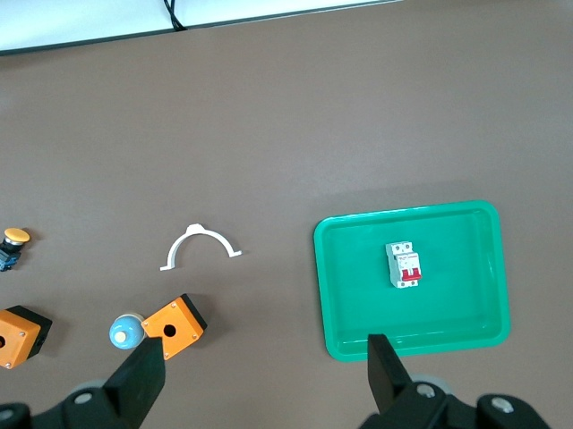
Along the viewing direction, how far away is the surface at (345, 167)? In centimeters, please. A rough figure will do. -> 64 cm.
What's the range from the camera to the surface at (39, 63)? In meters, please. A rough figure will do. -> 0.65 m.
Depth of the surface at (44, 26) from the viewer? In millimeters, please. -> 632 mm.
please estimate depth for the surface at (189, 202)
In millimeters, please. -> 653 mm.
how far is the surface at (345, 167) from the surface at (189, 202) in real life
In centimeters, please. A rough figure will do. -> 30 cm.
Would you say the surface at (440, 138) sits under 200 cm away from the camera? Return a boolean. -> True
